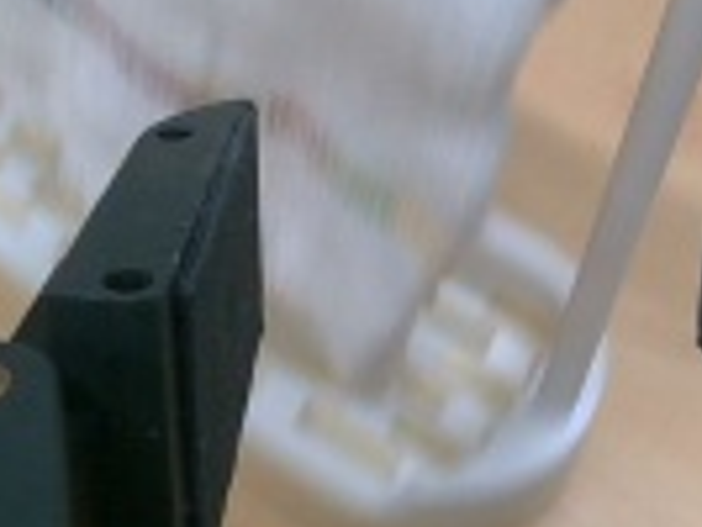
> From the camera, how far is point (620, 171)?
Maybe 16.4 cm.
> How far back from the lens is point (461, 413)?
Around 22.8 cm.
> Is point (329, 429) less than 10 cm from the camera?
no
